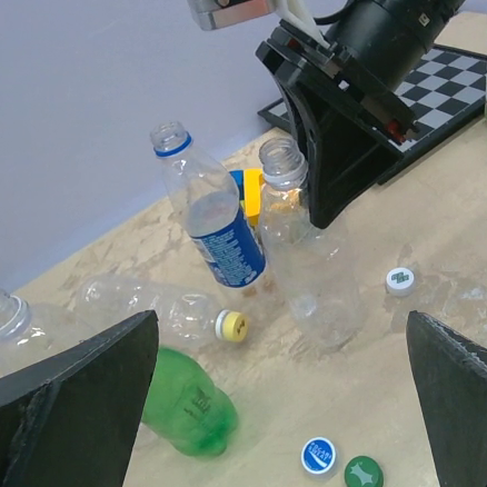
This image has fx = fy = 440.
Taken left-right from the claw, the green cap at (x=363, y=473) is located 5 cm right.
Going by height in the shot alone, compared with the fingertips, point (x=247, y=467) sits lower.
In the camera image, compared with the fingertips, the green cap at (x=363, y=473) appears lower.
